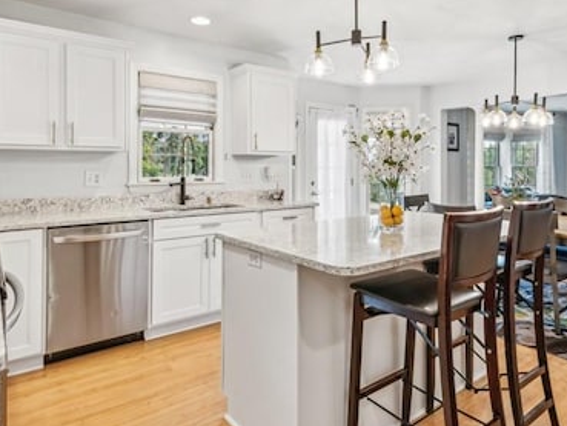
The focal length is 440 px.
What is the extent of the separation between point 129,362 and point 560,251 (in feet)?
11.4

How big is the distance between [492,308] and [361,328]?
51cm

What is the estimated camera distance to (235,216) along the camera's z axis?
11.8 ft

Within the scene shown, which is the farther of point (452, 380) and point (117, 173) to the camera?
point (117, 173)

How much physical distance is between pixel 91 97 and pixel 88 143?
0.34m

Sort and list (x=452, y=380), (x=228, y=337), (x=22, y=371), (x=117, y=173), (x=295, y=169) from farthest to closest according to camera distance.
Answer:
1. (x=295, y=169)
2. (x=117, y=173)
3. (x=22, y=371)
4. (x=228, y=337)
5. (x=452, y=380)

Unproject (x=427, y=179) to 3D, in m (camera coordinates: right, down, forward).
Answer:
(2.03, -0.49, 6.06)

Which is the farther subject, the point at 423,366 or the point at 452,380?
the point at 423,366

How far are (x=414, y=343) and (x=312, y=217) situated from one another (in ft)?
7.31

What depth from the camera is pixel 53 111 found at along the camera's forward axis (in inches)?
120

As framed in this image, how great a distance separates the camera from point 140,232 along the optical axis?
311 centimetres

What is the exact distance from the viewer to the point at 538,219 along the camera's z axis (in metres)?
1.83

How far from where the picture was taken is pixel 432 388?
2.27 meters

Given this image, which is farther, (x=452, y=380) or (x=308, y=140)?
(x=308, y=140)

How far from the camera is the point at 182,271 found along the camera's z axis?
132 inches

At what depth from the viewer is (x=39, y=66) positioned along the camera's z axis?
9.69ft

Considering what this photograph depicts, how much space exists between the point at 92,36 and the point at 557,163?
9029 millimetres

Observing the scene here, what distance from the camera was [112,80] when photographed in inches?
128

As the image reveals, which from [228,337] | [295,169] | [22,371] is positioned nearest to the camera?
[228,337]

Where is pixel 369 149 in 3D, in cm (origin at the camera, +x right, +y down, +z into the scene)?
(47, -35, 235)

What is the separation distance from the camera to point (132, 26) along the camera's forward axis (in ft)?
11.7

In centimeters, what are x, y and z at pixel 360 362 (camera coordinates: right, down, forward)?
(32, 60, 184)

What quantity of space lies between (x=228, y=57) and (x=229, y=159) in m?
0.99
